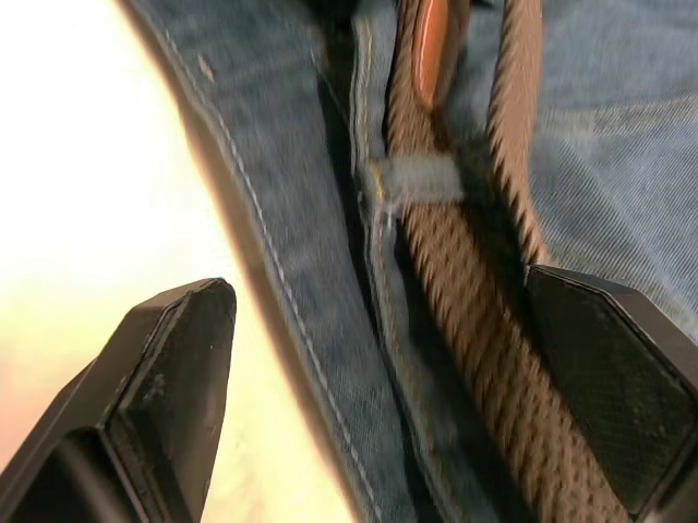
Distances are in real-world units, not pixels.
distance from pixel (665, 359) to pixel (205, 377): 7 cm.
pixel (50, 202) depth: 13 cm.
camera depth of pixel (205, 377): 8 cm.
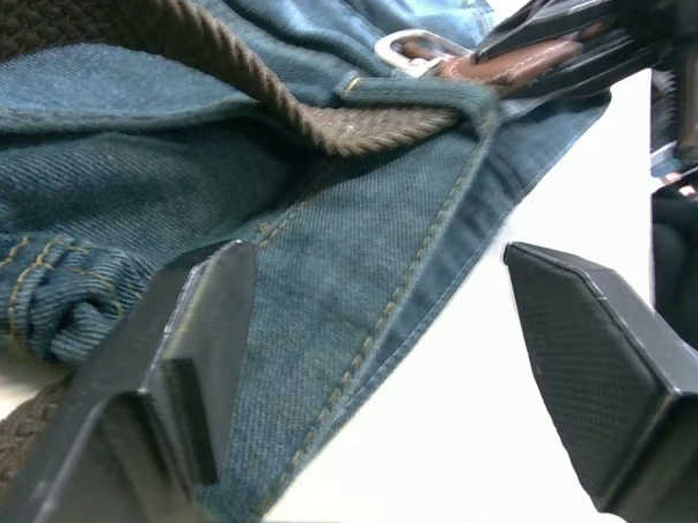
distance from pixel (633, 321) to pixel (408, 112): 10 cm.
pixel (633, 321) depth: 7 cm.
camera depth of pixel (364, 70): 19 cm.
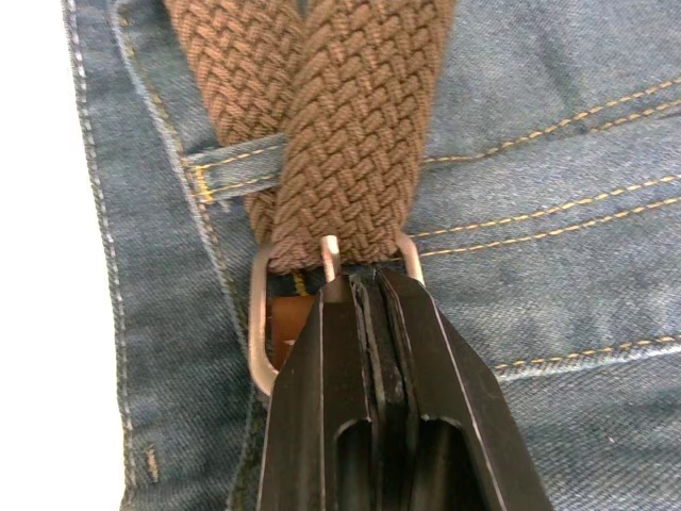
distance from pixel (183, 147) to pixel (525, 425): 11 cm.
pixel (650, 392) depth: 10 cm.
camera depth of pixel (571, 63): 12 cm.
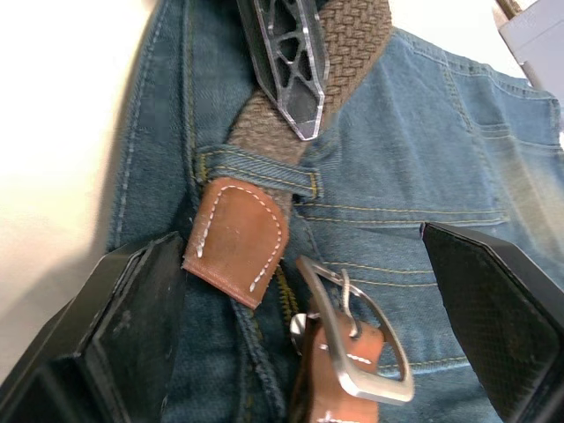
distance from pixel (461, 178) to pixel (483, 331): 21 cm.
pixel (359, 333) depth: 10 cm.
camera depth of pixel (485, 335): 7 cm.
